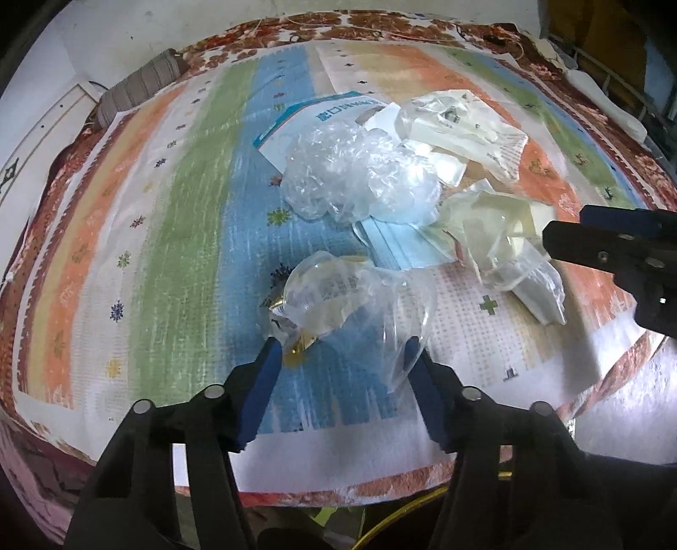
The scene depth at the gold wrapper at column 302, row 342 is 155 mm.
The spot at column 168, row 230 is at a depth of 225 mm.
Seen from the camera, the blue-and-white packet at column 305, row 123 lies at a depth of 252 mm.
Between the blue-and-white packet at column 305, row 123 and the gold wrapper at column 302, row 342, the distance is 235 mm.
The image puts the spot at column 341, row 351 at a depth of 160 mm.
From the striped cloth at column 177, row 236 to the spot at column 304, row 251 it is 137 mm.
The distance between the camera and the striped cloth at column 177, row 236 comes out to 219 mm.
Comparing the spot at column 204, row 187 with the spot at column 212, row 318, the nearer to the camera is the spot at column 212, row 318.
